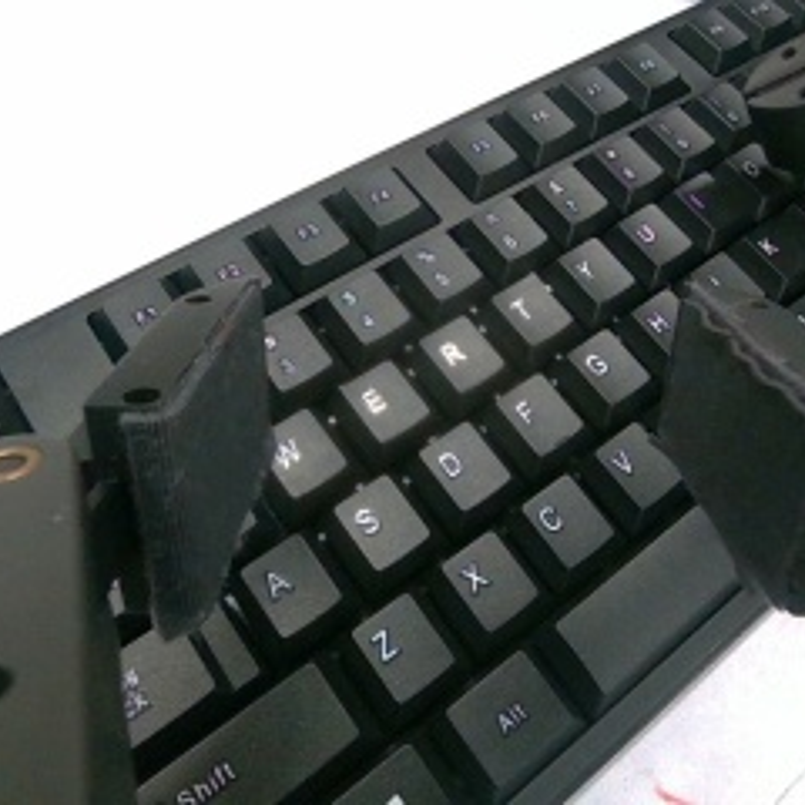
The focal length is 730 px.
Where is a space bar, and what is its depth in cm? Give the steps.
Pixel: (652, 602)
Edge pixels: (612, 577), (672, 645)
Span in pixels = sqrt((672 - 612)^2 + (645 - 577)^2) = 91 px
Physical span: about 1.5 cm
Depth = focal length * physical span / span in pixels = 730 * 1.5 / 91 = 12.0 cm
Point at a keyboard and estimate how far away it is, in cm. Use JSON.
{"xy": [417, 665], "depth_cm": 12.0}
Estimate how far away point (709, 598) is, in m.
0.13
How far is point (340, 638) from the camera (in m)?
0.12
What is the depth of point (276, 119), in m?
0.20
